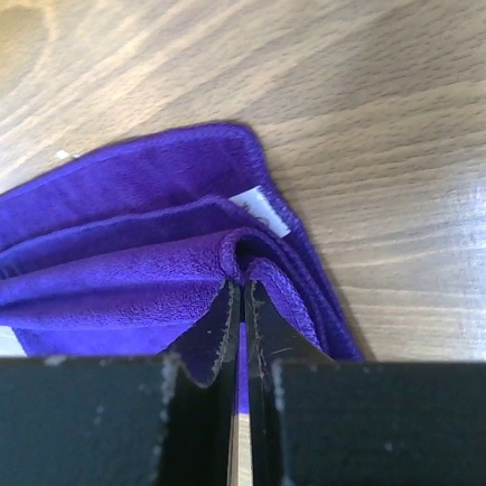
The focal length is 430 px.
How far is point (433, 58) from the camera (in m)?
0.119
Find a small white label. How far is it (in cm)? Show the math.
Position in the image: (258, 211)
Edges: (243, 192), (289, 227)
Apparent size = sqrt((289 - 243)^2 + (227 - 192)^2) = 58 px
Physical size ≈ 2.5 cm
Depth = focal length * physical size / apparent size = 430 * 2.5 / 58 = 18.5 cm
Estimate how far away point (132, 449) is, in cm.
3.5
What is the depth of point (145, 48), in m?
0.164
